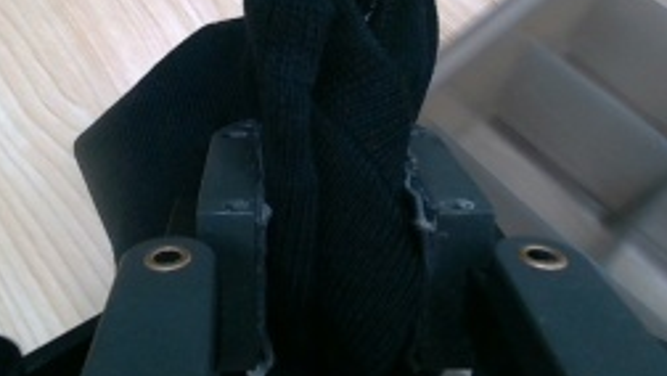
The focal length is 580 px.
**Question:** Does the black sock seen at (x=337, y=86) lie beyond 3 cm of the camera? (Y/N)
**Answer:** Y

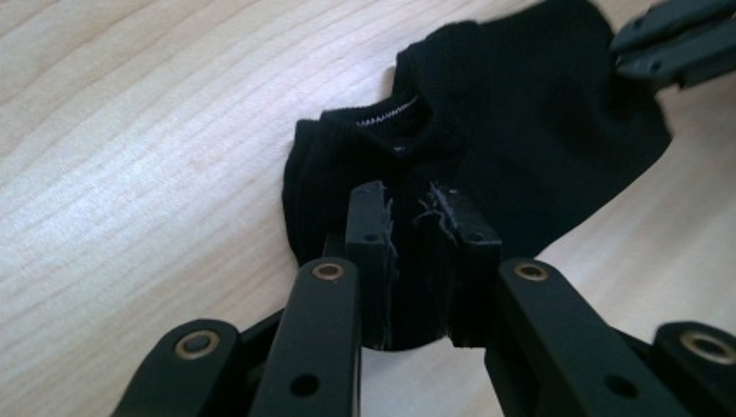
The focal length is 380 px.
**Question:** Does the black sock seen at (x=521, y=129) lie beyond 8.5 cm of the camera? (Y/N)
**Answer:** Y

